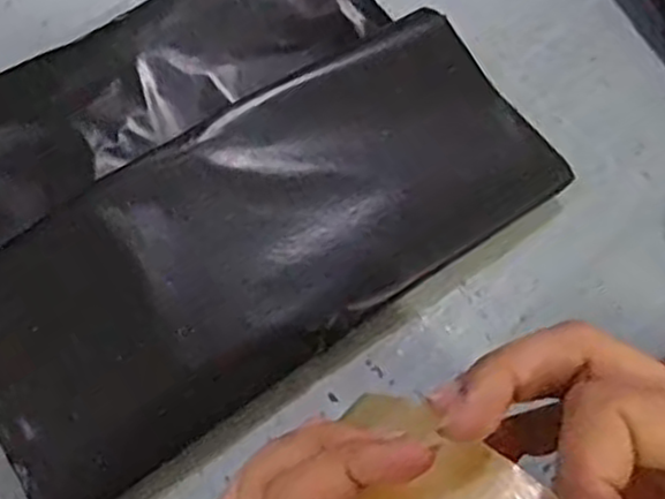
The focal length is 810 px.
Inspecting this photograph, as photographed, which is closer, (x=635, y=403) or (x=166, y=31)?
(x=635, y=403)

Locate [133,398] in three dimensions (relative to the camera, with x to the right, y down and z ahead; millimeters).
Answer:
(-83, 62, 332)

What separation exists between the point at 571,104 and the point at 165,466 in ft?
0.896

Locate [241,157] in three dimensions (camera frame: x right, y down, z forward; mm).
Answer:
(-42, -42, 365)

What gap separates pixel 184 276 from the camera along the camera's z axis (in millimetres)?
348

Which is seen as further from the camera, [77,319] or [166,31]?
[166,31]

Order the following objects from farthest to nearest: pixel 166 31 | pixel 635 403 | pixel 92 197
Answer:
pixel 166 31
pixel 92 197
pixel 635 403

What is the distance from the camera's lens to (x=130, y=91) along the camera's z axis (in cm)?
37.0

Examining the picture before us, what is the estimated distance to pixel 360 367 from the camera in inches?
14.34

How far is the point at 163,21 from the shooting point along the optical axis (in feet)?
1.293

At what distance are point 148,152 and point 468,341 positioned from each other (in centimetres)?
16.7

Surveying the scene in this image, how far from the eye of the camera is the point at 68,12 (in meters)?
0.407

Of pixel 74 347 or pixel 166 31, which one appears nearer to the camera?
pixel 74 347

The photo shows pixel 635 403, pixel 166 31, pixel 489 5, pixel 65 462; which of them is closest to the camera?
pixel 635 403

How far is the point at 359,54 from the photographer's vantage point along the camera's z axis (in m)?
0.402

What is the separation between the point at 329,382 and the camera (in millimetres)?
359

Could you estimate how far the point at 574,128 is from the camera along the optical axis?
0.435m

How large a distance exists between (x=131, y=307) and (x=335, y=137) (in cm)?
12.3

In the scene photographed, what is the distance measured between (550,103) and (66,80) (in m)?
0.247

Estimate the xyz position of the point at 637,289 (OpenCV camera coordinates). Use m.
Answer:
(0.138, 0.018, 0.403)

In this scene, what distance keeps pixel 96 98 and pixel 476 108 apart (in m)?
0.182

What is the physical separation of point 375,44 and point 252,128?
8.1cm

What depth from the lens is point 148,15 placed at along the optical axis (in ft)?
1.294
